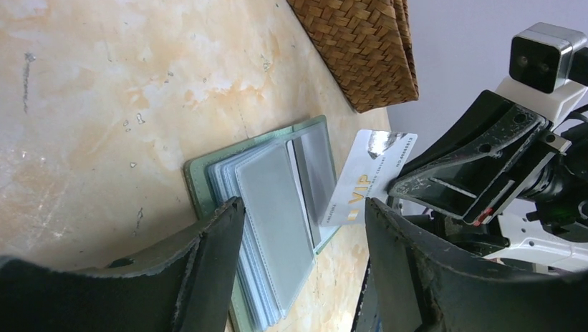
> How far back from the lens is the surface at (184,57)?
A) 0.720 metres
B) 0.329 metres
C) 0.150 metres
C)
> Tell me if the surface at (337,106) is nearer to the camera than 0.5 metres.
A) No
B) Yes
B)
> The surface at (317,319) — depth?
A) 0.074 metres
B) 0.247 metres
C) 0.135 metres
B)
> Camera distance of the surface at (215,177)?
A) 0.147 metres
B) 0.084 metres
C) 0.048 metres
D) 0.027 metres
A)
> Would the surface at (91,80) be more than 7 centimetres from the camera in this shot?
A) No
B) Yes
B)
